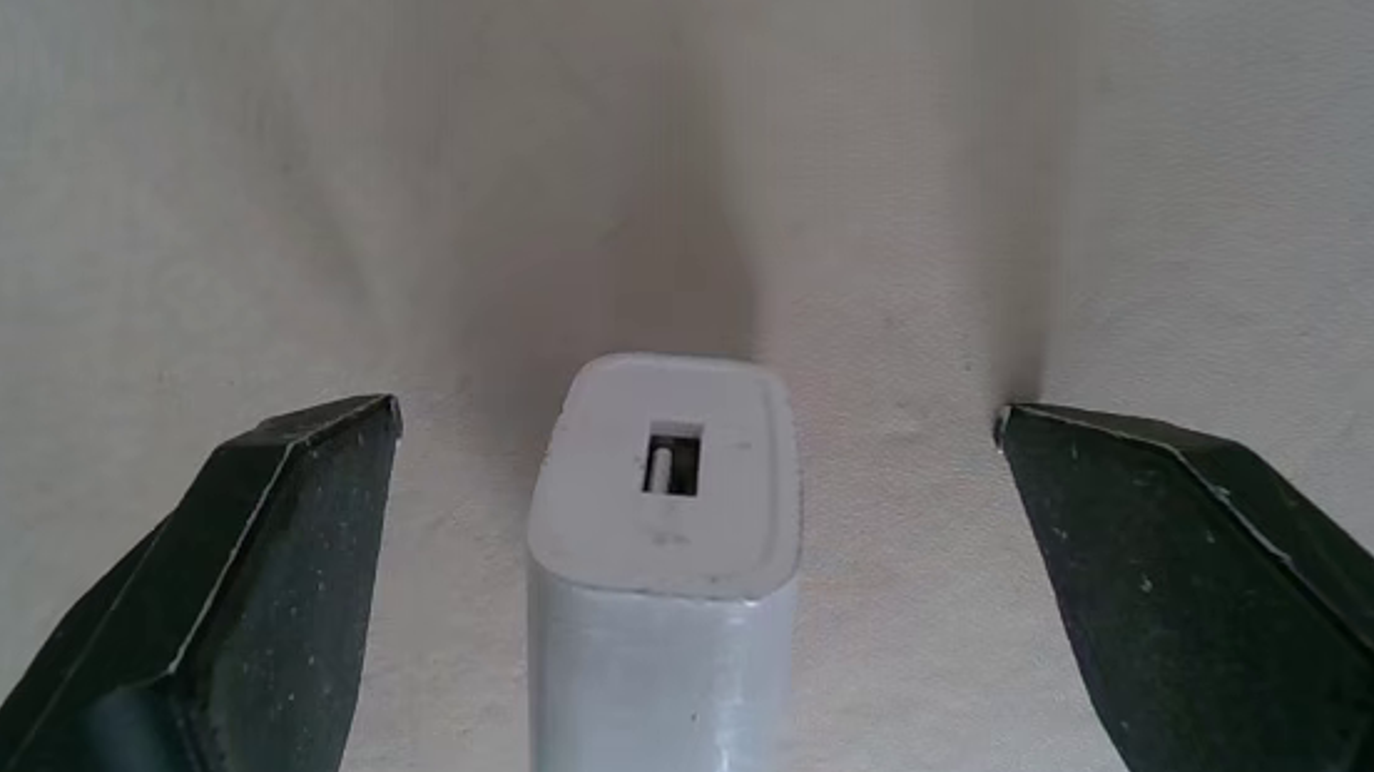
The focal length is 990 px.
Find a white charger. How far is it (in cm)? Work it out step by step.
Position in the image: (663, 556)
Edges: (530, 611), (790, 635)
Size in the image = √((790 − 530)² + (635 − 611)²) = 261 px
Physical size ≈ 2.1 cm
Distance from the camera = focal length × physical size / size in the image = 990 × 2.1 / 261 = 8.0 cm
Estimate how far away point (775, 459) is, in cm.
8.6
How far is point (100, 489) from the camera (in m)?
0.13
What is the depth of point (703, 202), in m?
0.10
